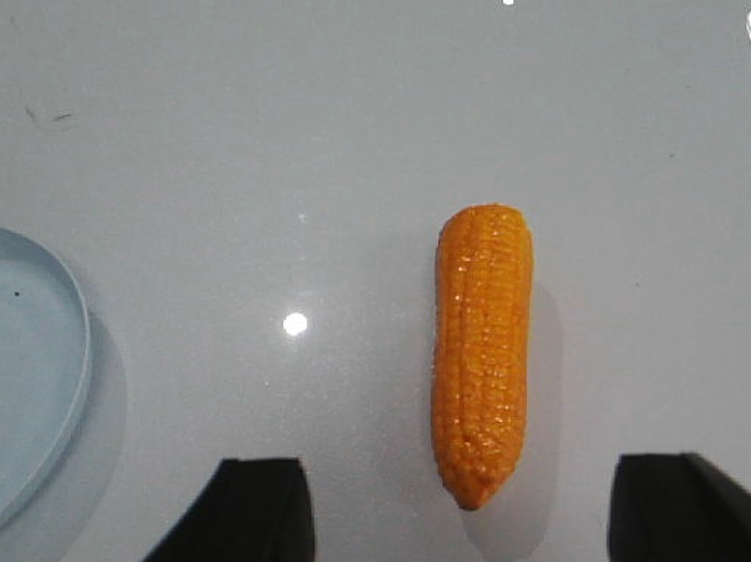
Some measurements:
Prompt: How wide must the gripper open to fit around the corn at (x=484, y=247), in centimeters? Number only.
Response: 3.7

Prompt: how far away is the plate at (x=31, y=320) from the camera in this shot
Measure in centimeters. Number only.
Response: 36.1

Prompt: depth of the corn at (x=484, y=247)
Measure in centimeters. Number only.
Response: 31.2

